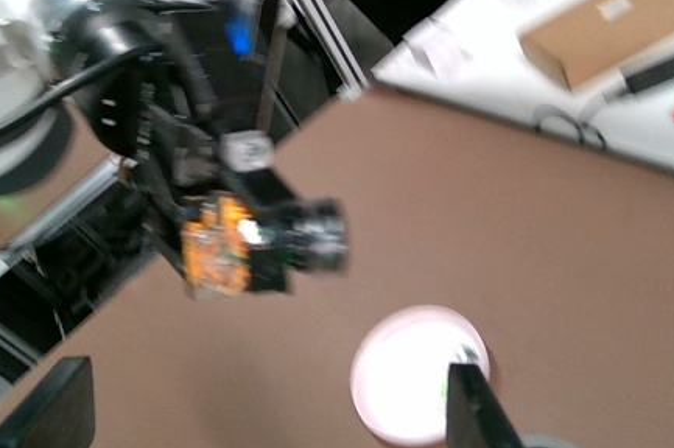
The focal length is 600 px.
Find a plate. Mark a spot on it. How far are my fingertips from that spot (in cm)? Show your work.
Where the fingertips would meet: pixel (275, 375), depth ~ 16.4 cm
Plate: pixel (402, 360), depth ~ 80.4 cm
Ahead = object depth - fingertip depth = 80.4 - 16.4 = 64.0 cm
Right of the fingertips ~ 12.7 cm
Down from the fingertips ~ 21.3 cm
Straight-line distance = sqrt(ahead**2 + right**2 + down**2) = sqrt(64.0**2 + 12.7**2 + 21.3**2) = 68.6 cm
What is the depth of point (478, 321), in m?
0.80
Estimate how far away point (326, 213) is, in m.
0.34
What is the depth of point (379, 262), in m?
0.97
